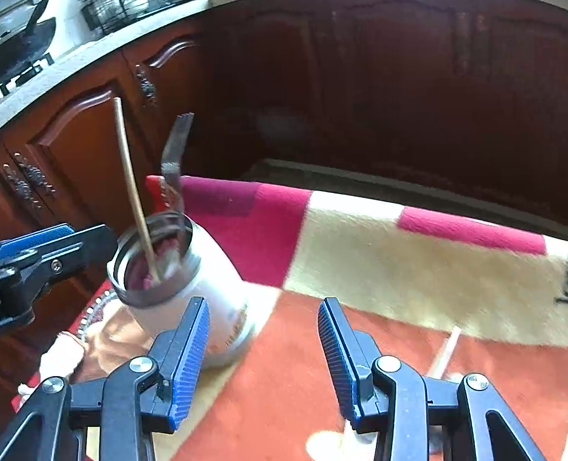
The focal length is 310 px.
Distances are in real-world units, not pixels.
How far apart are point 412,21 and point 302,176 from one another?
750 millimetres

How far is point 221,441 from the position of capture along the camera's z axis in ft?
0.720

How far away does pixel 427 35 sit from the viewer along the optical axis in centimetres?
62.4

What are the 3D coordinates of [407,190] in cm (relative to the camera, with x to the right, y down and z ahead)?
(45.7, -14.6, 106.1)

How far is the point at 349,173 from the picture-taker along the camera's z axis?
1156mm

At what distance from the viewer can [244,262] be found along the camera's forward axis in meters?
0.342

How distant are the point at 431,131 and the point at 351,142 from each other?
298 mm

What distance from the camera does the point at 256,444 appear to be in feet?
0.704

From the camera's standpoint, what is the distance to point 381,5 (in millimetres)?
621

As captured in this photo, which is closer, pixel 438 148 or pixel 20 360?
pixel 20 360

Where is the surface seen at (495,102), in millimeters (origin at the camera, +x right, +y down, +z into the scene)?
(596, -348, 649)

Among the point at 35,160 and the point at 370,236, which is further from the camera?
the point at 35,160

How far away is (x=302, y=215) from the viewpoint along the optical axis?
0.324 meters

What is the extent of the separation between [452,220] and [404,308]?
0.096 metres

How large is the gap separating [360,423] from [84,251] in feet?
0.425

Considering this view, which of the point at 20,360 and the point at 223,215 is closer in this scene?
the point at 223,215

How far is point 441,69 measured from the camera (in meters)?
0.677

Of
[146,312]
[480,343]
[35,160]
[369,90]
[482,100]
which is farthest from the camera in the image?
[369,90]

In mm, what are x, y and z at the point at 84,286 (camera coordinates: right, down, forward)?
(-560, 160, 725)

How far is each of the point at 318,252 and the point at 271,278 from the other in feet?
0.190

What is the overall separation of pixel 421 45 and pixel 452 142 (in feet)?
1.035

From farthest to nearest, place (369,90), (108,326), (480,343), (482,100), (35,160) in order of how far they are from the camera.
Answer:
(369,90) > (482,100) > (35,160) > (108,326) > (480,343)

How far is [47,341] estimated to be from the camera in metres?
0.630
